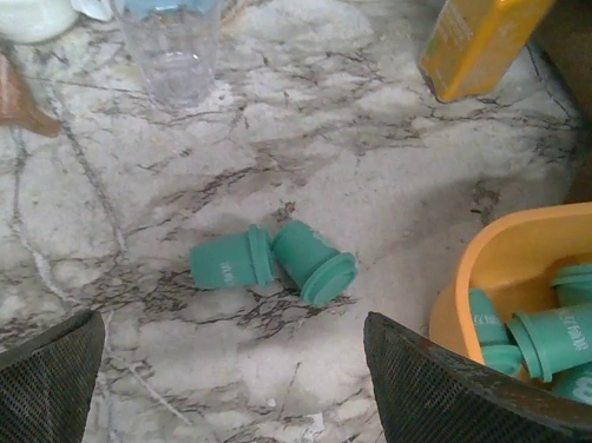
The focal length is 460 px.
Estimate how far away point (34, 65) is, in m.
0.334
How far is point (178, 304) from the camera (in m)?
0.268
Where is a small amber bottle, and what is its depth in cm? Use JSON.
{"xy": [487, 21], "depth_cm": 25.5}
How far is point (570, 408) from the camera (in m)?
0.076
